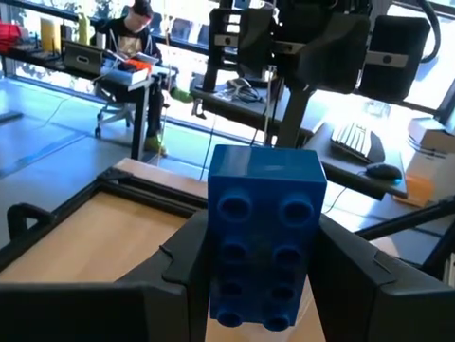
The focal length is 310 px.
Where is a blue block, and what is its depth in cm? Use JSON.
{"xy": [267, 183], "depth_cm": 8.1}
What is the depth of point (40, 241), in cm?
52.0
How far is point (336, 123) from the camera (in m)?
1.322
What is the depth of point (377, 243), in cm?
72.5
